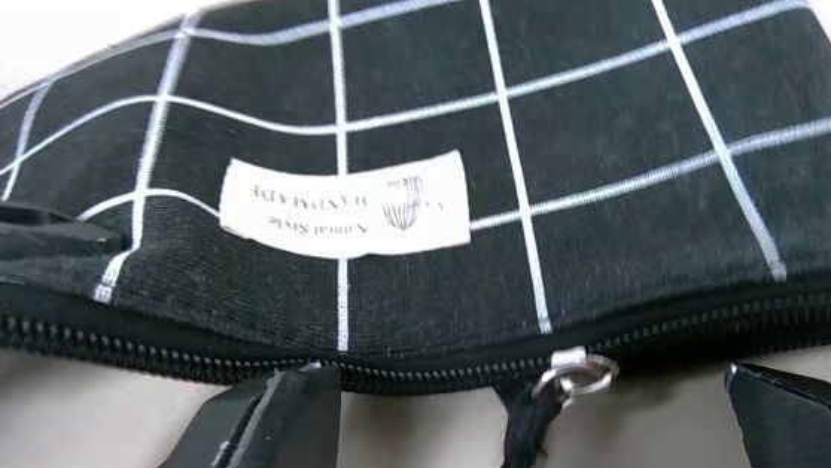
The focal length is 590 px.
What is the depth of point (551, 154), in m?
0.119
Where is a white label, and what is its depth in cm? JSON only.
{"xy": [405, 209], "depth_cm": 12.0}
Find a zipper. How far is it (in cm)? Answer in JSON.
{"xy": [785, 322], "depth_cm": 10.2}
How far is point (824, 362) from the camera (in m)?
0.102
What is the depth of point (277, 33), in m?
0.146
